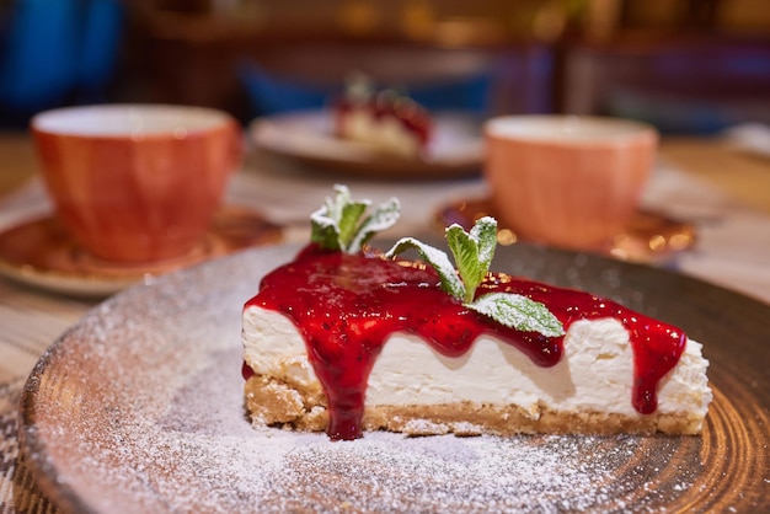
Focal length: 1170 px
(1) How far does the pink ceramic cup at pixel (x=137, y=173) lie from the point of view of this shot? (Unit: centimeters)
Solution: 58.1 cm
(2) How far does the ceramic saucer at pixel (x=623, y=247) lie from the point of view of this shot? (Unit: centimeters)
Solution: 62.8 cm
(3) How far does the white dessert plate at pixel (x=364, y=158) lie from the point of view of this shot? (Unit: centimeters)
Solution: 85.8 cm
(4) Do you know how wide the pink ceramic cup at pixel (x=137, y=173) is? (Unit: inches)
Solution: 3.7 in
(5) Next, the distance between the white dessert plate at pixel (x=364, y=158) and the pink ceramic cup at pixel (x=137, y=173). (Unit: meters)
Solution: 0.299 m
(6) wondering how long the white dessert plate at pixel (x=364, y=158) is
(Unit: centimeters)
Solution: 18.2 cm
